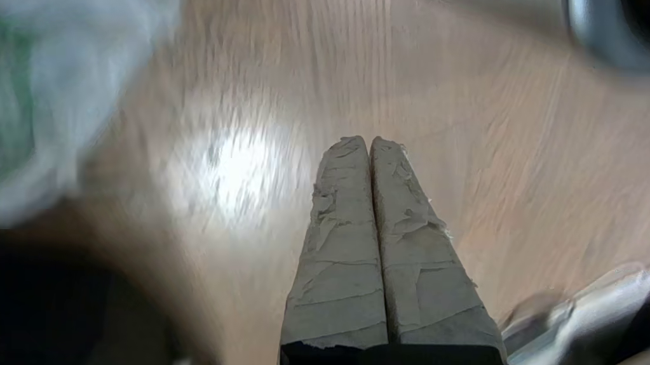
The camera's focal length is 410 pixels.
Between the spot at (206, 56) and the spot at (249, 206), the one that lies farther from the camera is the spot at (249, 206).
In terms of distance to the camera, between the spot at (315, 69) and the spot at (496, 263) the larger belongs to the spot at (496, 263).
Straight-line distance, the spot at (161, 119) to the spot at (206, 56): 86 mm.
